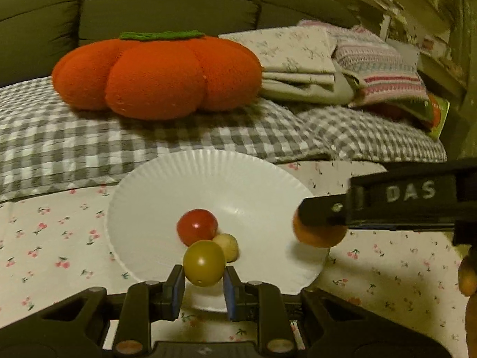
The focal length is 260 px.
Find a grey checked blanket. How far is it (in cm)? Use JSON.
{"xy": [35, 144], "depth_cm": 28.0}
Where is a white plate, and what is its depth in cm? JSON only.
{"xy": [173, 179], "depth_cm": 28.7}
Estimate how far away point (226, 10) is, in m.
0.639
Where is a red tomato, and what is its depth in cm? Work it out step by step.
Pixel: (197, 226)
Edges: (176, 232), (217, 220)
Apparent span = √((217 - 176)² + (232 - 220)²) = 43 px
Actual span ≈ 3.8 cm
Distance = focal length · actual span / apparent span = 260 · 3.8 / 43 = 23.0 cm
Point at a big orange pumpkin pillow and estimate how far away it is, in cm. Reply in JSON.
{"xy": [155, 75], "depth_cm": 27.5}
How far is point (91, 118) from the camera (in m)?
0.322
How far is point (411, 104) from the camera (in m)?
0.500
